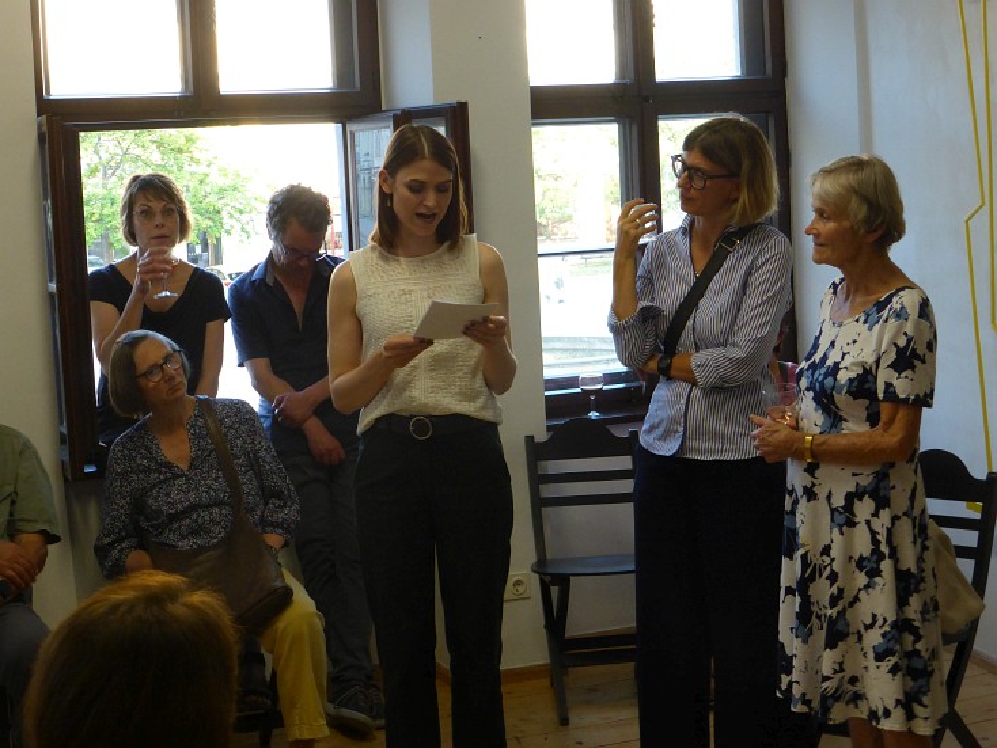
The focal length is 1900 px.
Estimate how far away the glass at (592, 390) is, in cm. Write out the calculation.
Edges: (591, 373), (591, 418)
Actual span: about 15.5 cm
Span in pixels = 418 - 373 = 45 px
Distance = focal length * actual span / span in pixels = 1900 * 15.5 / 45 = 654.4 cm
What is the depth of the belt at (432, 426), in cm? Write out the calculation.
Edges: (369, 428), (497, 428)
Actual span: about 28.0 cm
Span in pixels = 497 - 369 = 128 px
Distance = focal length * actual span / span in pixels = 1900 * 28.0 / 128 = 415.6 cm
